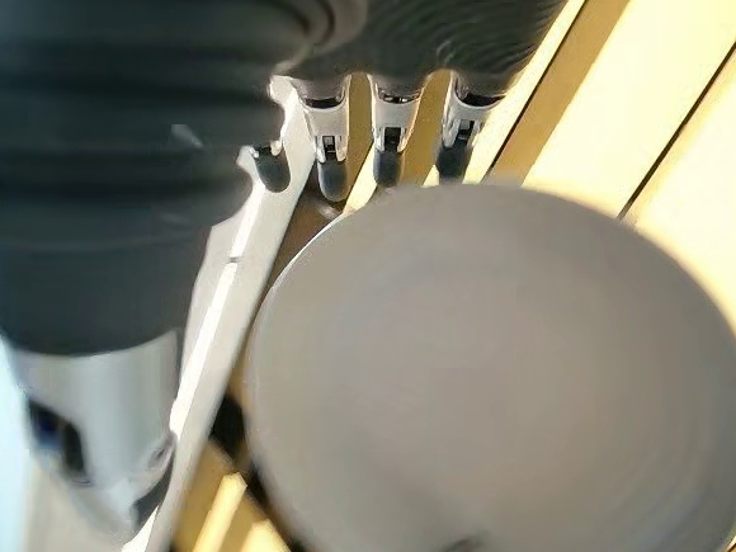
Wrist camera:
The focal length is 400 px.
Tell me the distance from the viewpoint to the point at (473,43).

Looks like 8.3 centimeters.

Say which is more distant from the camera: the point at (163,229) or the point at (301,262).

The point at (301,262), I'd say.

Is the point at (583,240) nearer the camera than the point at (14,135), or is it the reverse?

The closer one is the point at (14,135).

